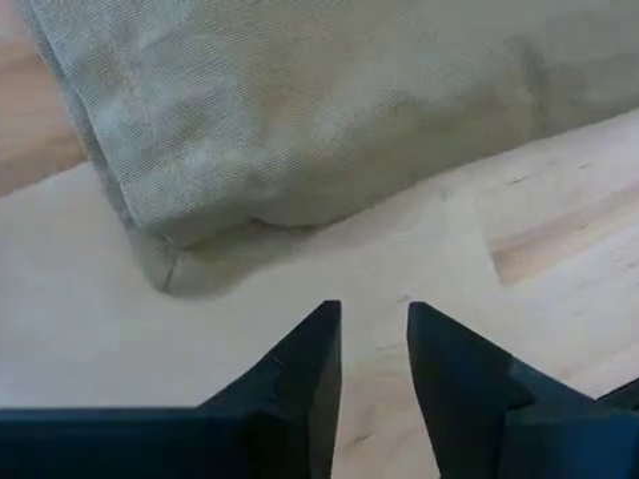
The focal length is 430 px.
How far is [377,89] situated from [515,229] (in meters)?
0.068

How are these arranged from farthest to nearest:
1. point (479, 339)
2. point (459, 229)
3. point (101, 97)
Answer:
point (459, 229) > point (101, 97) > point (479, 339)

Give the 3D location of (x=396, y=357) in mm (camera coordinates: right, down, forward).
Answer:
(27, 42, 151)

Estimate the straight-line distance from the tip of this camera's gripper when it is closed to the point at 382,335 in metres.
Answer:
0.042

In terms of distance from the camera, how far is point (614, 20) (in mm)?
137

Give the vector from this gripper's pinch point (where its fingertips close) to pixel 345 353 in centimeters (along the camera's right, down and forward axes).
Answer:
(-0.5, 1.9, 3.9)

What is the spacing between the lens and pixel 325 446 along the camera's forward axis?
0.244 ft

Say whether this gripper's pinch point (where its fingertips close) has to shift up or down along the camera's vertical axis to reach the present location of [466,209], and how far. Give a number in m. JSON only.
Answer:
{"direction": "up", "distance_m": 0.030}

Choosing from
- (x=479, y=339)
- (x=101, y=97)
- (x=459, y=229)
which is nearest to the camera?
(x=479, y=339)

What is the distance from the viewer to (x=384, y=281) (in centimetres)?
14.4

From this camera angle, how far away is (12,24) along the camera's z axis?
117mm

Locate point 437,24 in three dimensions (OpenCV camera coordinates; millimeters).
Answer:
(36, -66, 130)

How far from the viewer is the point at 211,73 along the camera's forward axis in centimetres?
12.5

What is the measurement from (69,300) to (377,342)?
9.9 cm

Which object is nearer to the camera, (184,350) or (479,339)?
(479,339)

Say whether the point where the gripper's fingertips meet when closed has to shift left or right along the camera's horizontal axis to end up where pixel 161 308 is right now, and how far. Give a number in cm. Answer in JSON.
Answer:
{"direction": "left", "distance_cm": 6.4}

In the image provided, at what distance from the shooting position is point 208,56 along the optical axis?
124 millimetres

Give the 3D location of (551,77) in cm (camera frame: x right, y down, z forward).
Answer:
(7.6, -5.3, 13.8)

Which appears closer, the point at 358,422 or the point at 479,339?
the point at 479,339

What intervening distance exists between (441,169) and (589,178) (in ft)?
0.182

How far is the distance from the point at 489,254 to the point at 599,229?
0.044 m

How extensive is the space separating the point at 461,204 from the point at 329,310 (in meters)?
0.069

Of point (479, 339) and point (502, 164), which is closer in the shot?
point (479, 339)

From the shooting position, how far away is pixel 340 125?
13.2cm

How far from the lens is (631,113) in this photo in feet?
0.472

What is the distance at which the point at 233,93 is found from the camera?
12.7 cm
